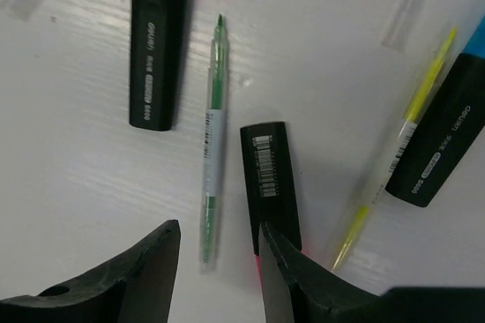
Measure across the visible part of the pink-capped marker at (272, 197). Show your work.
True size ≈ 2.5 cm
Edge pixels: (248, 201), (294, 195)
Size in pixels = √((294 - 248)² + (201 - 195)²) = 46 px
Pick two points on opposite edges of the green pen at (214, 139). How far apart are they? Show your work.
True size ≈ 14.6 cm
Edge pixels: (207, 270), (222, 15)
Size in pixels = √((222 - 207)² + (270 - 15)²) = 255 px
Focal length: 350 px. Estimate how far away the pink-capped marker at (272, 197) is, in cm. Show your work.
Distance = focal length × true size / size in pixels = 350 × 2.5 / 46 = 19.0 cm
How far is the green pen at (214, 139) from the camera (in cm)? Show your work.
Distance = focal length × true size / size in pixels = 350 × 14.6 / 255 = 20.0 cm
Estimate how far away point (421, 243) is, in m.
0.195
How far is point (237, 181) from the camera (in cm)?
19.8
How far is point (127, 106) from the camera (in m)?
0.193
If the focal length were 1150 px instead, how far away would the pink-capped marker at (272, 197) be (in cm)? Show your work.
Distance = focal length × true size / size in pixels = 1150 × 2.5 / 46 = 62.5 cm
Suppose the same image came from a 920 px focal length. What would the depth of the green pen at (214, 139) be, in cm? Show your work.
Distance = focal length × true size / size in pixels = 920 × 14.6 / 255 = 52.7 cm
